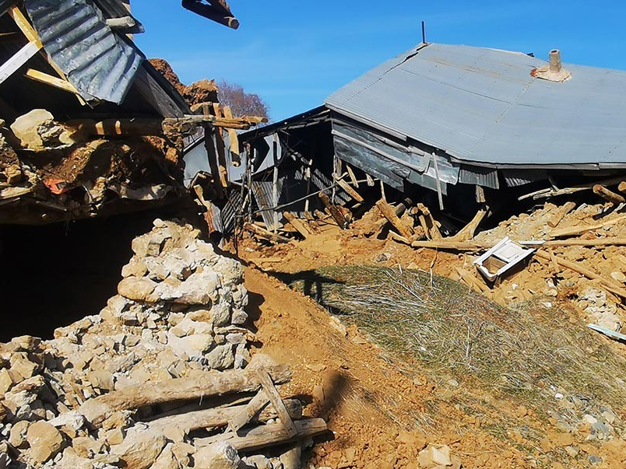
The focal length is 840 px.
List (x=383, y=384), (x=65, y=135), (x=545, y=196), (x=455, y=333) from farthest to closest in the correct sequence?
(x=545, y=196) > (x=455, y=333) > (x=383, y=384) > (x=65, y=135)

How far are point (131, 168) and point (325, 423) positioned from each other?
9.15 feet

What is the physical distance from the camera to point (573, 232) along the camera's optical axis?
47.5 feet

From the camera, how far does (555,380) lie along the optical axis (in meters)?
10.1

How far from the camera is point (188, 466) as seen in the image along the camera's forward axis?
571cm

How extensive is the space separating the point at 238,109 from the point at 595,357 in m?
38.8

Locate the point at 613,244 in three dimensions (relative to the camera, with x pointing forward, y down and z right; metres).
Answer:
(14.19, 0.15, 5.24)

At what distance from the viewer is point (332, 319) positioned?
369 inches

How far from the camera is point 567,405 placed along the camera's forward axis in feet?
31.1

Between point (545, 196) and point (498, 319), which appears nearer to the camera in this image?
point (498, 319)

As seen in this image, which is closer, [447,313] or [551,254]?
[447,313]

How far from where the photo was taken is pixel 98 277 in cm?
868

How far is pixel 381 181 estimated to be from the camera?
60.7 ft

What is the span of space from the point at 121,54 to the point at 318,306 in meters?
3.30

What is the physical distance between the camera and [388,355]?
9.25 m

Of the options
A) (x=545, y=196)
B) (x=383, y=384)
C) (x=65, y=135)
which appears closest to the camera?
(x=65, y=135)

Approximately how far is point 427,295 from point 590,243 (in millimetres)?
4116

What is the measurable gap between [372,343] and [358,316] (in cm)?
84

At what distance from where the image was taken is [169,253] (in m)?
7.61

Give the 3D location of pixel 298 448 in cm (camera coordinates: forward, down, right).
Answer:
(658, 166, -10)

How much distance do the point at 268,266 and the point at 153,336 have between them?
709 centimetres

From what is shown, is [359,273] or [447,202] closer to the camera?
[359,273]

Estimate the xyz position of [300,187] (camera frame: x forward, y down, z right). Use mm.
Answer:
(20630, -1069, -200)
